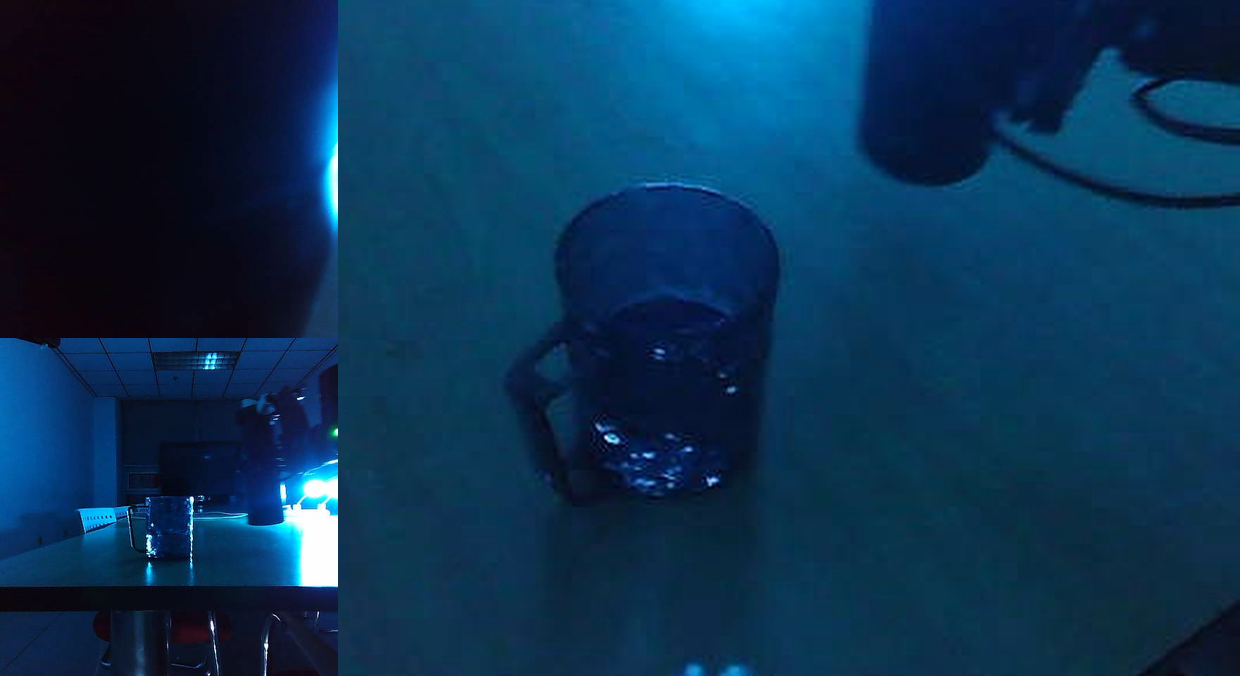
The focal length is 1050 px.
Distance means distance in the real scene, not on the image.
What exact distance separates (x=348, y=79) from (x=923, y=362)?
36.7 cm

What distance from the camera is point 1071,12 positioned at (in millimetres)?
360

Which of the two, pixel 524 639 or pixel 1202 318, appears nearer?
pixel 524 639

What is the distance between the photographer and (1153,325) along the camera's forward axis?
0.501 metres

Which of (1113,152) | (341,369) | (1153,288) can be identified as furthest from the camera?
(1113,152)

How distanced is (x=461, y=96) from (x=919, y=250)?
10.79 inches

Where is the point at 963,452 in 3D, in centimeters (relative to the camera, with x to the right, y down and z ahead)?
(7.3, 4.8, 44.1)

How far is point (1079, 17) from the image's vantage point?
14.19 inches

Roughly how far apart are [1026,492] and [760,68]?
0.324 metres

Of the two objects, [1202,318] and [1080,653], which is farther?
[1202,318]

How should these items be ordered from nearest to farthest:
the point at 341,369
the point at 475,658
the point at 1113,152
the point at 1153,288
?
1. the point at 475,658
2. the point at 341,369
3. the point at 1153,288
4. the point at 1113,152

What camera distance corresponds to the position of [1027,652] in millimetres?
383

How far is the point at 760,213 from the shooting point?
53.9 centimetres

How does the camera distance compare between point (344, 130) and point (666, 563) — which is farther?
point (344, 130)

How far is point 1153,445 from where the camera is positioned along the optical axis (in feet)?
1.477

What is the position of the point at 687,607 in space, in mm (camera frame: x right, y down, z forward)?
(-37, 97, 386)

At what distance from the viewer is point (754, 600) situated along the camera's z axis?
1.279 feet

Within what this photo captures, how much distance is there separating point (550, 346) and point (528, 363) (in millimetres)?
11

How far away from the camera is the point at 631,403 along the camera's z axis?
372mm

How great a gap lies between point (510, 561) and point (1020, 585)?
190mm

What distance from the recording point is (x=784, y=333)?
1.579 feet

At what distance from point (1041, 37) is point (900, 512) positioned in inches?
7.43

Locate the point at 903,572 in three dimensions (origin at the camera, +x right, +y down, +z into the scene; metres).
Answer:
(0.043, 0.089, 0.401)
